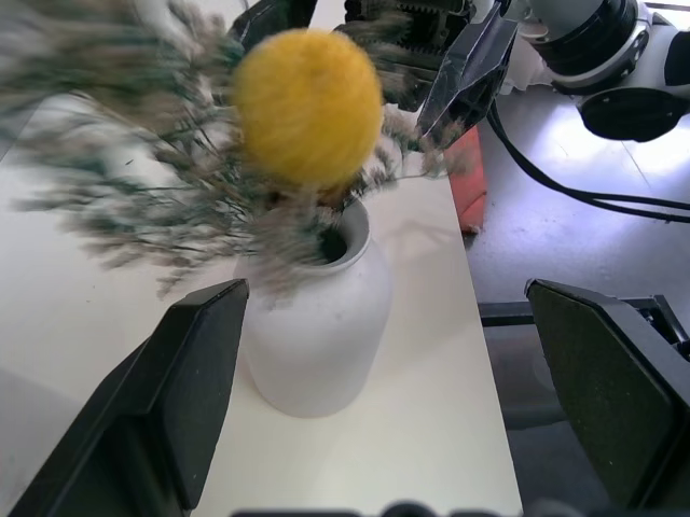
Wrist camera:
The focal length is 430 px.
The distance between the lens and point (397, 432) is 25.6cm.
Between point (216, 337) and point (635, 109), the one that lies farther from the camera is point (635, 109).
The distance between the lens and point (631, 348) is 6.9cm.
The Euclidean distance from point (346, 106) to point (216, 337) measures 5.9cm.
